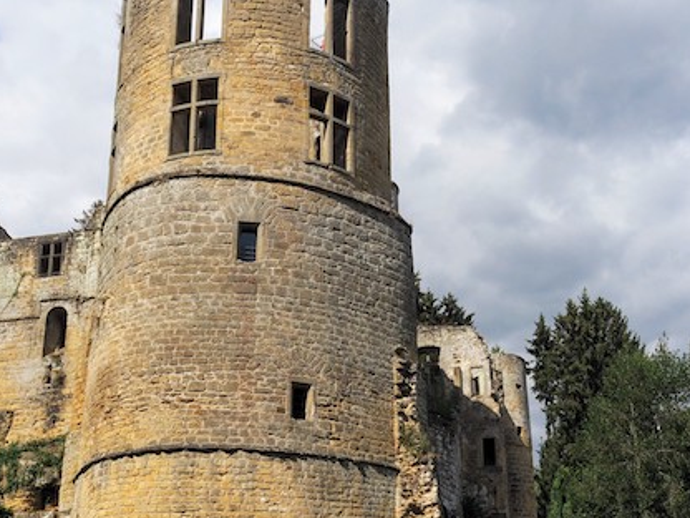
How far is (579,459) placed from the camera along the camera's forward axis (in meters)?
23.9

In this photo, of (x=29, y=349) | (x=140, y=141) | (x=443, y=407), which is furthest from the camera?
(x=29, y=349)

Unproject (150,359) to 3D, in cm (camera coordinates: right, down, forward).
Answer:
(-335, 173, 1704)

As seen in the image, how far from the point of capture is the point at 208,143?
1958 centimetres

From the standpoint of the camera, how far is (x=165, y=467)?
16103 millimetres

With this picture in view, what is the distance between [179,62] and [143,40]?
1313 millimetres

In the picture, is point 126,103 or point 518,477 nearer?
point 126,103

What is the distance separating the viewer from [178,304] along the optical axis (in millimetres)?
17250

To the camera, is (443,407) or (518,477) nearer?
(443,407)

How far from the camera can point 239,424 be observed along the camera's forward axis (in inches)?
644

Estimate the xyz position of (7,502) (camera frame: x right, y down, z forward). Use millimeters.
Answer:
(-8950, 6446, 26084)

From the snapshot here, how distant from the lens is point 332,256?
59.6 feet

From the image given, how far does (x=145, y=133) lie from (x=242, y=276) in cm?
384

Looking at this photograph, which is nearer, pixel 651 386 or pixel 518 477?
pixel 651 386

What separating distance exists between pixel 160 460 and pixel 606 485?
10.0m

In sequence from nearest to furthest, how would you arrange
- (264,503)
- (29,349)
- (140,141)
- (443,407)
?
1. (264,503)
2. (140,141)
3. (443,407)
4. (29,349)

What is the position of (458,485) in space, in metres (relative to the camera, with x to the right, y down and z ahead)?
(2.67, 5.31, 22.84)

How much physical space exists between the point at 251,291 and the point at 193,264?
114 cm

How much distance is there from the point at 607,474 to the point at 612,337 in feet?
60.3

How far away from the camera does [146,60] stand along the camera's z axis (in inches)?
783

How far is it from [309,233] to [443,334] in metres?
16.3

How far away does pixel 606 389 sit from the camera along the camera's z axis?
961 inches

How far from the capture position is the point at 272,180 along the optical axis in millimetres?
18198
